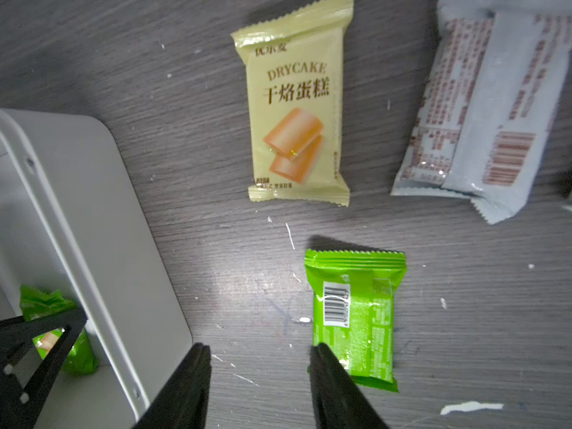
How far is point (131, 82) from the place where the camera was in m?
0.14

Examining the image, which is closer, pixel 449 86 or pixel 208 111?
pixel 449 86

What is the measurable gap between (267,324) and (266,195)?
0.295 feet

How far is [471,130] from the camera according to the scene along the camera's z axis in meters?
0.11

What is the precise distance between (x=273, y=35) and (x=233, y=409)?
0.25 meters

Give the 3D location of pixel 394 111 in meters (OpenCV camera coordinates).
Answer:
(0.053, -0.047, 0.124)

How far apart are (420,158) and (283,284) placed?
103 mm

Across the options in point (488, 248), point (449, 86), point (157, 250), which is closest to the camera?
point (449, 86)

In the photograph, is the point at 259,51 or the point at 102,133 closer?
the point at 259,51

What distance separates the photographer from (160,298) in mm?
159

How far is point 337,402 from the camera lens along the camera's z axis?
0.07 metres

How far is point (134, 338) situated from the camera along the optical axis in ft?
0.42

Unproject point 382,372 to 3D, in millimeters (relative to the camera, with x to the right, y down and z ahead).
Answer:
(57, 88, 150)

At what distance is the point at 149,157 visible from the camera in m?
0.15

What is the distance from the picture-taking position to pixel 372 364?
0.491ft

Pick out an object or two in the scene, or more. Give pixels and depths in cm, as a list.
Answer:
- table (81, 54): 14.2 cm
- yellow packet (296, 107): 11.7 cm

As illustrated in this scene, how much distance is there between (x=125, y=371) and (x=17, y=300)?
17.2 centimetres

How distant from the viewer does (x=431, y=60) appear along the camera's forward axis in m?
0.12
